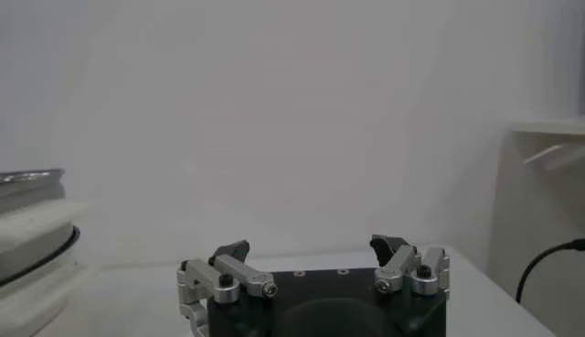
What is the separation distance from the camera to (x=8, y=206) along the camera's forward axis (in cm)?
24.0

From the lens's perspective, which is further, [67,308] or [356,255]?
[356,255]

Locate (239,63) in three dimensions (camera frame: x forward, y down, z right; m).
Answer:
(0.507, -0.186, -0.093)

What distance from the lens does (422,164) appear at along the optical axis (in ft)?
1.75

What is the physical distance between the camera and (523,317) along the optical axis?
1.156ft

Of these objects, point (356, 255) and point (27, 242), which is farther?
point (356, 255)

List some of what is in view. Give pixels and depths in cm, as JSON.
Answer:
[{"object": "steamer", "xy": [32, 233], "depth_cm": 22.5}]

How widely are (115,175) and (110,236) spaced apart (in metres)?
0.13

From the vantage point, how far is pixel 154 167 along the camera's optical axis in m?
0.56

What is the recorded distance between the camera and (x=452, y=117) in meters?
0.51

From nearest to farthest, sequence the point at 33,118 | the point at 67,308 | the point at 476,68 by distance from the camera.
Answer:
1. the point at 67,308
2. the point at 476,68
3. the point at 33,118

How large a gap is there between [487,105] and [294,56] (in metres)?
0.34

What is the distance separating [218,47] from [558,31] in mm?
549

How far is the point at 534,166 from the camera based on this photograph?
493 mm

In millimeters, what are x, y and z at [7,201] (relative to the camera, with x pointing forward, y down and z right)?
(240, 22, -231)

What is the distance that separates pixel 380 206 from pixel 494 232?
0.22m

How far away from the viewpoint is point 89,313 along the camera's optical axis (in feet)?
1.46

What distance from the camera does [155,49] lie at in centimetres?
51.0
